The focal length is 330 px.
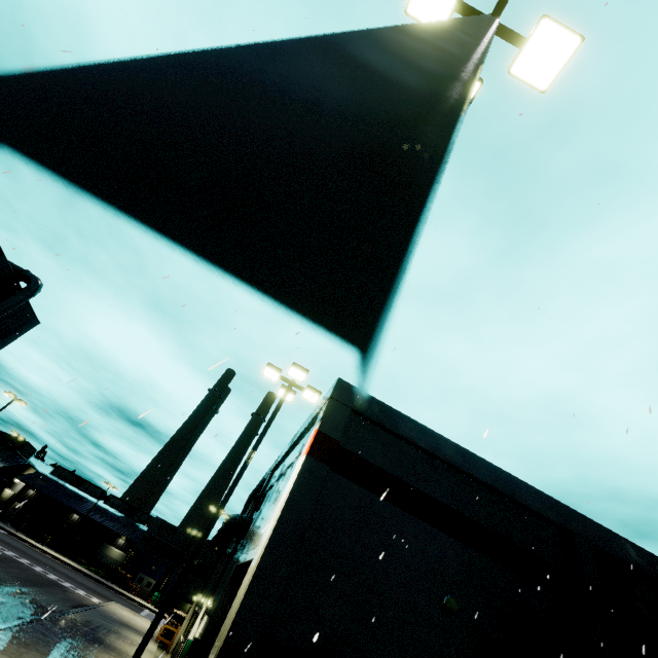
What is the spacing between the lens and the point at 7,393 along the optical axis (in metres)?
34.2

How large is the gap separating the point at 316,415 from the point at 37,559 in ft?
132

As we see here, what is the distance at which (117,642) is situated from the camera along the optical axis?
17.1m

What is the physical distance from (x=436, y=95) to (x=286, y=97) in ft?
0.76

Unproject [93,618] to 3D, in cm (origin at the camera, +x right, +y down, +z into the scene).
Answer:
(-1391, 1706, 1939)

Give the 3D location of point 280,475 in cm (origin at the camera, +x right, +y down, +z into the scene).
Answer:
(-257, 770, 1730)

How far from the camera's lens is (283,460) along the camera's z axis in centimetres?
1912

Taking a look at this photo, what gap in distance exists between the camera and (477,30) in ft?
4.26

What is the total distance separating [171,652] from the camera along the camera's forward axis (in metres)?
22.5

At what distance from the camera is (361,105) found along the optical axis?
0.80 feet

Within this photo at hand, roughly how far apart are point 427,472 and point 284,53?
1423 cm

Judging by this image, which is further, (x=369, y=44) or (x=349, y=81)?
(x=369, y=44)

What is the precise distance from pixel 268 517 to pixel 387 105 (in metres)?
15.0

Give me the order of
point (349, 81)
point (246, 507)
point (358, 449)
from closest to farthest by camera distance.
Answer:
1. point (349, 81)
2. point (358, 449)
3. point (246, 507)

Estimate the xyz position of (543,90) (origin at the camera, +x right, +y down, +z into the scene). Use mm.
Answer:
(3215, -3569, 4934)

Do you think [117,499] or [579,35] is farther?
[117,499]

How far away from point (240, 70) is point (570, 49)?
263 inches

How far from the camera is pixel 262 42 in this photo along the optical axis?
9.9 inches

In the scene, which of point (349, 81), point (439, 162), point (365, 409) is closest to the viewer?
point (439, 162)

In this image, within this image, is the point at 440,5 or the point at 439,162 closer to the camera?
the point at 439,162

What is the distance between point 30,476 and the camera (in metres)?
59.1

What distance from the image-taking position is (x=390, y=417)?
523 inches

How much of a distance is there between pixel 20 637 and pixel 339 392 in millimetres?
13326
